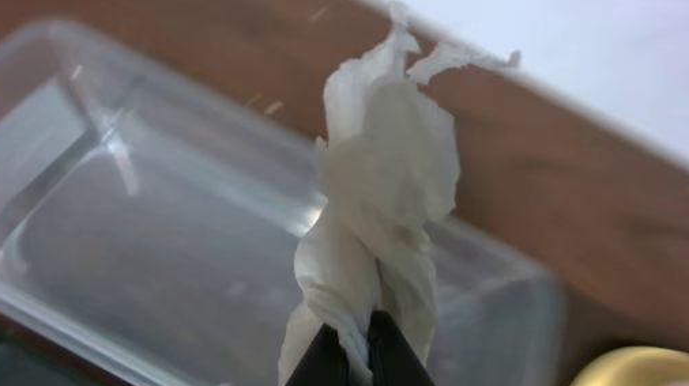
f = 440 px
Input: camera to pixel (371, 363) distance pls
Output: approx. 7.5 cm
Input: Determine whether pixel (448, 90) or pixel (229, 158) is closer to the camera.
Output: pixel (229, 158)
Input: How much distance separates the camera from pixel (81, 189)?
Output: approx. 30.9 cm
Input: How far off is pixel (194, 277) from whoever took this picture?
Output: approx. 29.7 cm
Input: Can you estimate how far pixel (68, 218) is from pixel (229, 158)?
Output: approx. 11.3 cm
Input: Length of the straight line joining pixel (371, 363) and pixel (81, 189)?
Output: approx. 30.1 cm
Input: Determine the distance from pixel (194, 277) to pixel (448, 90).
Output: approx. 27.5 cm
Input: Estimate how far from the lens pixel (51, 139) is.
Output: approx. 29.1 cm
